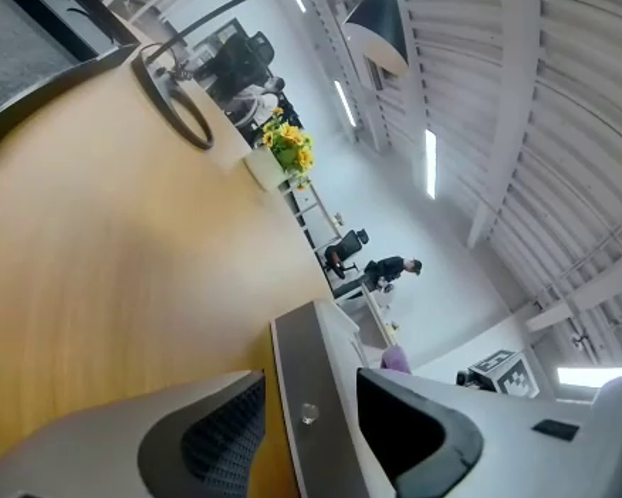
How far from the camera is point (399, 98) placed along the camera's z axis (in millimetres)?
3179

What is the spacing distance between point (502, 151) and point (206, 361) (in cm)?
277.8

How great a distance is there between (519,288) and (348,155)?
4726 millimetres

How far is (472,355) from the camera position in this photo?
2.306 m

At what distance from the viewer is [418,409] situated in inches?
2.29

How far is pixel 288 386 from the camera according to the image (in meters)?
0.190

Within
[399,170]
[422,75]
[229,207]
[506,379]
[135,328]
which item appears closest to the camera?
[135,328]

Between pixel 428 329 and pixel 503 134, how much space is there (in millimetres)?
2718

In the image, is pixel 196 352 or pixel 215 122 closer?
pixel 196 352

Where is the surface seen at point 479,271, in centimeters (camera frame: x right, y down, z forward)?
(268.7, 34.3, 288.5)

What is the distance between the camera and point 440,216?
3.591m

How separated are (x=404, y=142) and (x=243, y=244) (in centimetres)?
479.1

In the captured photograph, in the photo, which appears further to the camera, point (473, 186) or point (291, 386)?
point (473, 186)

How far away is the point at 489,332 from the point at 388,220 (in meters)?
2.584

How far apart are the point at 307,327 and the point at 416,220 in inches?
161.12

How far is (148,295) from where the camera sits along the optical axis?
0.139 meters

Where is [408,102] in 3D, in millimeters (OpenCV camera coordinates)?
(1427, -2206, 2708)

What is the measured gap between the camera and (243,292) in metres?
0.261

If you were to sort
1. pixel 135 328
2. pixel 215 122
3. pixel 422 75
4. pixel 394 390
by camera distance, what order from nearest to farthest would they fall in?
pixel 394 390 < pixel 135 328 < pixel 215 122 < pixel 422 75

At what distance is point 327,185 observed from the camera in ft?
16.577

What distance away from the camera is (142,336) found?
0.118 m

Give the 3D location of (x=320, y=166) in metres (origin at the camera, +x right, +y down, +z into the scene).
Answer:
(0.236, -2.202, 5.554)

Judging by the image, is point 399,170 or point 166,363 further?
point 399,170
